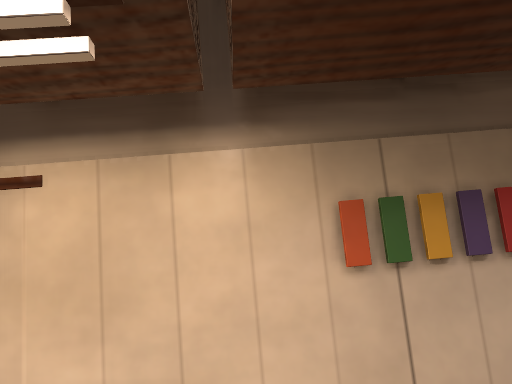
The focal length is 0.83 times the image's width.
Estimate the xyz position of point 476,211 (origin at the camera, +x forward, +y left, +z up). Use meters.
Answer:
(1.059, -0.543, -0.048)

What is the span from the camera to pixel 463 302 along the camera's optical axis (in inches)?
41.40

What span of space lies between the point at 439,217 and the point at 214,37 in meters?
0.744

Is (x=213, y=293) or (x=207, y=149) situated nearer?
(x=213, y=293)

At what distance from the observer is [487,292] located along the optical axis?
1.059 meters

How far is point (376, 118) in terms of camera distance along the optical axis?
1.136m

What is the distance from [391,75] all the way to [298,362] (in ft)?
2.231

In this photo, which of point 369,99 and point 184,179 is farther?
point 369,99

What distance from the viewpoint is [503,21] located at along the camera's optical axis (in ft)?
2.385

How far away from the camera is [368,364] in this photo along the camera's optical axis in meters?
1.016

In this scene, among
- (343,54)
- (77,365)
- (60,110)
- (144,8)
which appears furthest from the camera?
(60,110)

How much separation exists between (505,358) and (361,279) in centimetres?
39.0

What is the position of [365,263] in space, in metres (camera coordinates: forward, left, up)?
(1.025, -0.261, -0.170)

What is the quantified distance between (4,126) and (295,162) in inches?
29.21

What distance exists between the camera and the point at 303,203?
1.077 metres

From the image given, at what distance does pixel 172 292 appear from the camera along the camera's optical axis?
3.362 ft

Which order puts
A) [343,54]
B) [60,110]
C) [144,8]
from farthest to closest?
1. [60,110]
2. [343,54]
3. [144,8]

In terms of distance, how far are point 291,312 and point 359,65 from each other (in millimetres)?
580

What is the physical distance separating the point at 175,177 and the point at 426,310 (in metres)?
0.696

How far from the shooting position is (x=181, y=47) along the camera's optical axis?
715mm

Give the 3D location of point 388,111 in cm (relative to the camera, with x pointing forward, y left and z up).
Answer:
(114.1, -35.2, 21.4)

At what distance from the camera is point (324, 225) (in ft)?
3.509

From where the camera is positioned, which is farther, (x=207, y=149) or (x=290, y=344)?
(x=207, y=149)
